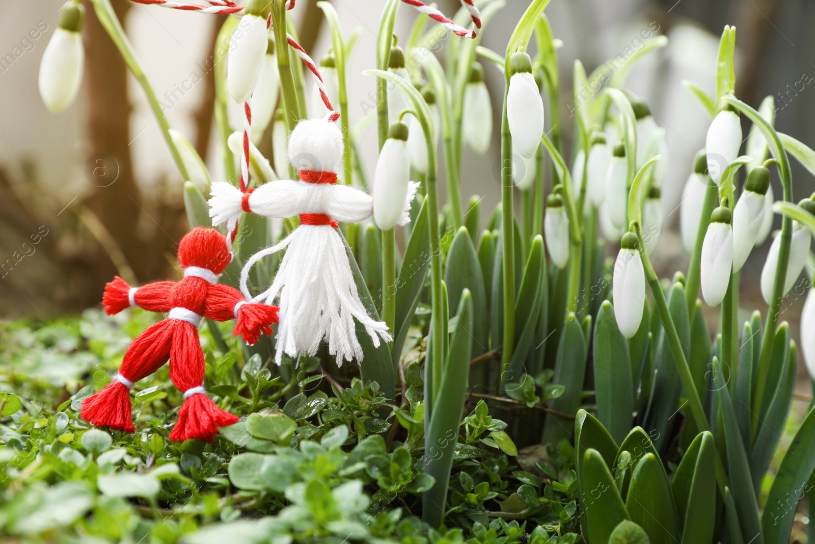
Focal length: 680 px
1. Could you work out the distance between the white yarn doll at pixel (309, 247) and the drooping snowdrop flower at pixel (391, 178) in inches? Roughly is fine.
My estimate is 1 in.
2. How long would the white yarn doll at pixel (309, 247) be if I held it up to a ruler in inches? Roughly is fine.
It's about 2 in long.
3. What distance is the green flower stem at pixel (782, 253) from the camera at in inches? Roughly is fine.
Close to 6 in.
4. Give me the longest visible dimension of the red doll's leg at pixel (192, 388). (Unit: inches) Roughly is fine.
I make the red doll's leg at pixel (192, 388) about 1 in.
5. The red doll's leg at pixel (192, 388) — depth in inches? Roughly is fine.
Somewhere near 6 in.
